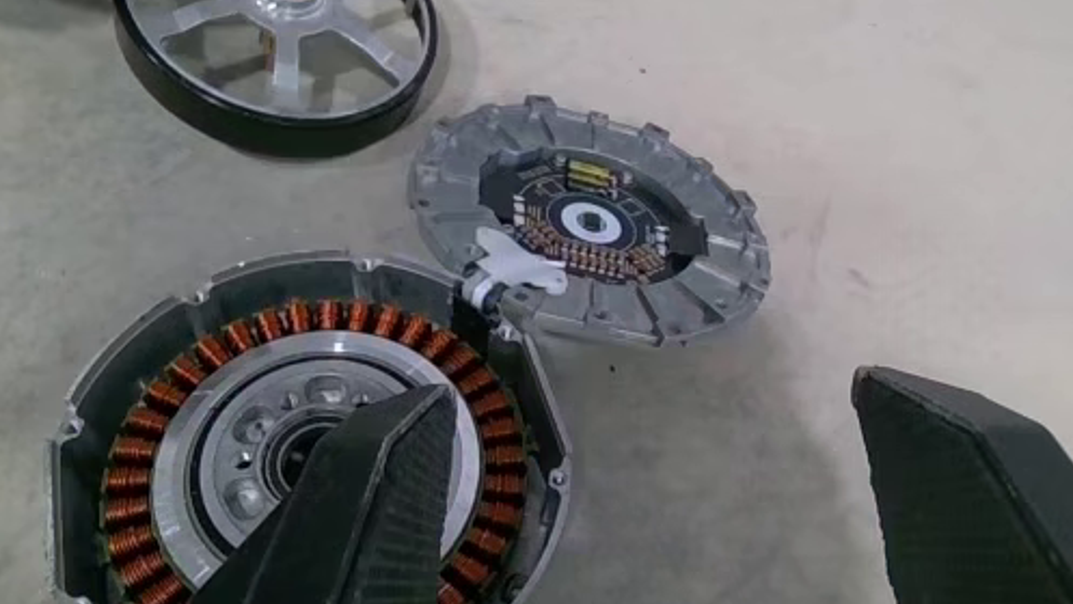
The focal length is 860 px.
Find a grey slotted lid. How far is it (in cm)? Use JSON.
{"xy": [709, 287], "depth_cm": 20.6}
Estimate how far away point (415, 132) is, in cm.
23.2
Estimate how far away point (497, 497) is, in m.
0.166
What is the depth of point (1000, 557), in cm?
7.0
